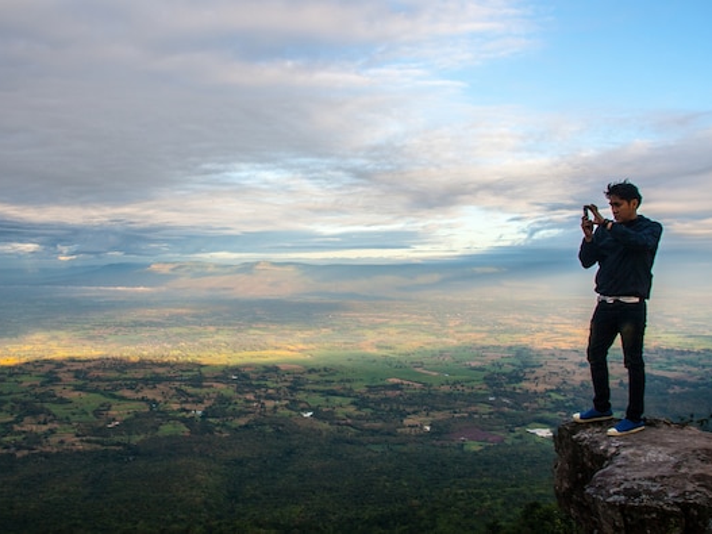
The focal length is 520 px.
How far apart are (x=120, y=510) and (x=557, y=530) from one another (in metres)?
56.4

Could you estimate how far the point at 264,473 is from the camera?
248 ft

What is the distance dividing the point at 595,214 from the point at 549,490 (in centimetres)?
5325

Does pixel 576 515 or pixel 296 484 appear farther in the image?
pixel 296 484

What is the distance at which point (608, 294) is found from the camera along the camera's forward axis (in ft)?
30.7

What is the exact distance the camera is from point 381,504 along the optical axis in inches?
2242

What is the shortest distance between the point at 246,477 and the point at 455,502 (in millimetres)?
33706

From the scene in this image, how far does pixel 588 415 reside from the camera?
35.1 feet

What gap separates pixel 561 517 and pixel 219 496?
198ft

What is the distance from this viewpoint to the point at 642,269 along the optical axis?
902 cm

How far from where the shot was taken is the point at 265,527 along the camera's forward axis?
5070 centimetres

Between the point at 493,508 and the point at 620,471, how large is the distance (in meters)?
45.2

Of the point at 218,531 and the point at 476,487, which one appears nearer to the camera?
the point at 218,531

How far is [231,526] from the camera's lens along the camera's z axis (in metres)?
51.9

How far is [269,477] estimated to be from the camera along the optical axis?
73508mm

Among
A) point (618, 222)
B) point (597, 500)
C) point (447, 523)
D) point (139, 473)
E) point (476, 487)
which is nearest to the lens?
point (597, 500)

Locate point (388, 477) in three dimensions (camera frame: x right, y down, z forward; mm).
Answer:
(4177, 27722, 69141)

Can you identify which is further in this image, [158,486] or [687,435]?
[158,486]

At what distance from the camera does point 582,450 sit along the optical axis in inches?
393

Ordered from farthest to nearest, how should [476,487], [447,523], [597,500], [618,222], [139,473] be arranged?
[139,473] > [476,487] > [447,523] > [618,222] > [597,500]

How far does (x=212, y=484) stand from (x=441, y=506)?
32.6m

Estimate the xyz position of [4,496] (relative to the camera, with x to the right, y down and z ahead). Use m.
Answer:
(-43.21, 28.24, 62.44)

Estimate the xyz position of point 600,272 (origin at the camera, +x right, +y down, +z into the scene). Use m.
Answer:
(4.34, 0.10, 9.53)
